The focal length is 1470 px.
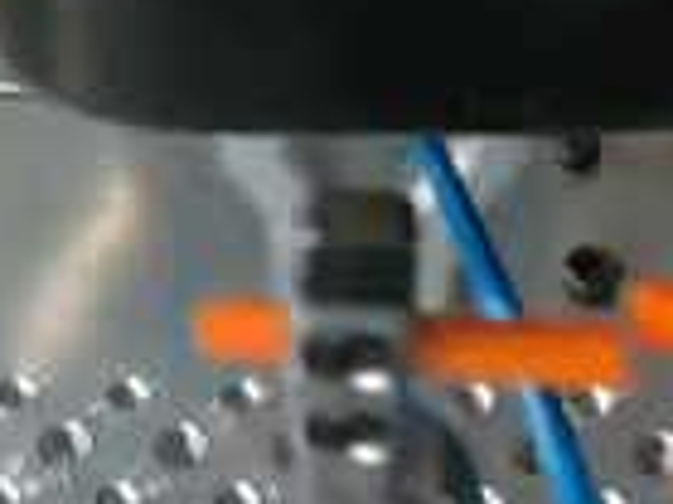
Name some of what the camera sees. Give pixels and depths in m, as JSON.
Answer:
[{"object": "orange bar", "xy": [462, 346], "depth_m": 0.071}]

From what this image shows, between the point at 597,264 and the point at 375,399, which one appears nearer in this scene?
the point at 375,399

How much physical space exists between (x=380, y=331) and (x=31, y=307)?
0.206 meters

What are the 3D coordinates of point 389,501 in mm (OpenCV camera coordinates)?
(3, 13, 80)

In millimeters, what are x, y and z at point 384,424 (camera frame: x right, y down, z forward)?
(2, 9, 73)

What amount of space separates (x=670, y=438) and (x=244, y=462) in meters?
0.072

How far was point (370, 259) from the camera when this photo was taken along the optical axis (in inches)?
2.70

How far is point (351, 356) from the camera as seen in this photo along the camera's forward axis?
0.227 ft

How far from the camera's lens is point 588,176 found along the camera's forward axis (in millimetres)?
283

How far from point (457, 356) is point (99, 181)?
219 millimetres

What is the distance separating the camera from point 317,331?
0.223 ft

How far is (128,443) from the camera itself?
249mm

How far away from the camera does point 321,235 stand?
69 millimetres

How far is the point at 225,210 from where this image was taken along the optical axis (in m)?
0.279

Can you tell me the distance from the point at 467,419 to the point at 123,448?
0.059 metres

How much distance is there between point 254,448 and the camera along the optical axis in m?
0.249
